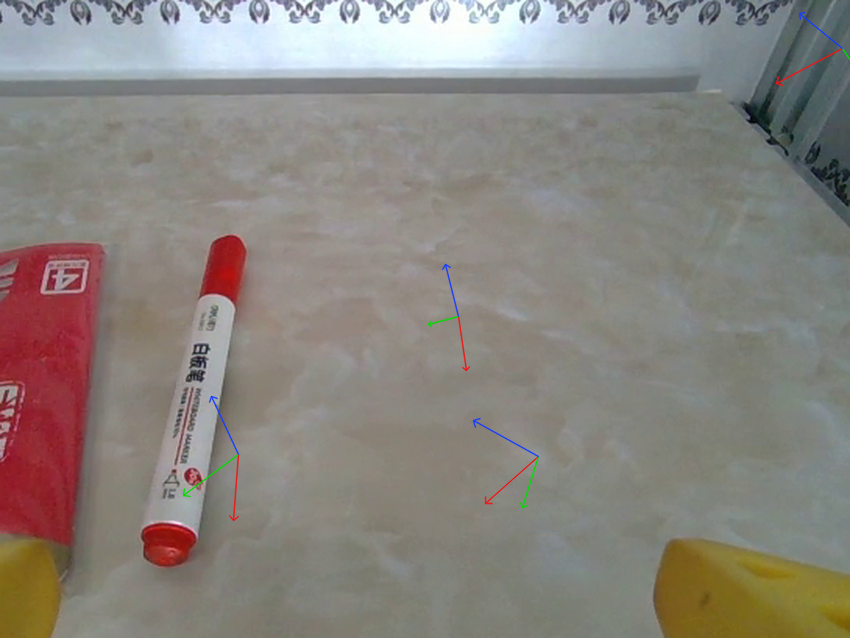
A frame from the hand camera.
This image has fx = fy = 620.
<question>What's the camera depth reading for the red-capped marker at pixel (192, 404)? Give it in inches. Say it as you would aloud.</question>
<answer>eight inches</answer>
